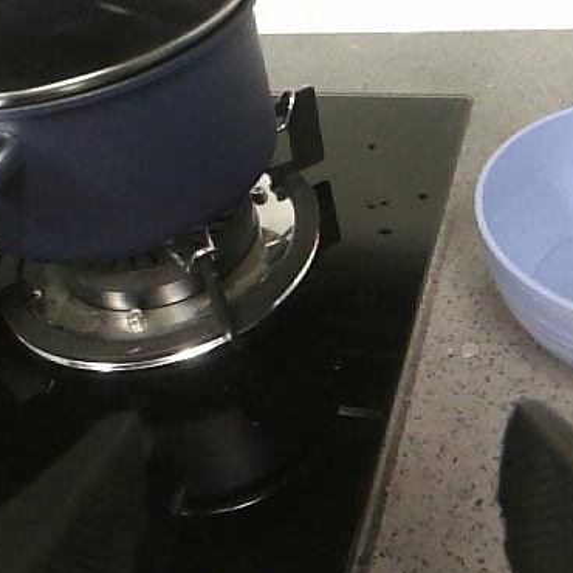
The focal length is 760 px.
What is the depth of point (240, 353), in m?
0.362
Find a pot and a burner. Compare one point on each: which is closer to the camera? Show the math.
Pot: at (84, 99), depth ≈ 28.0 cm
Burner: at (160, 308), depth ≈ 37.9 cm
Depths: 28.0 < 37.9
Closer: pot
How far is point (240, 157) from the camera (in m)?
0.337
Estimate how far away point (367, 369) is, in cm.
34.4
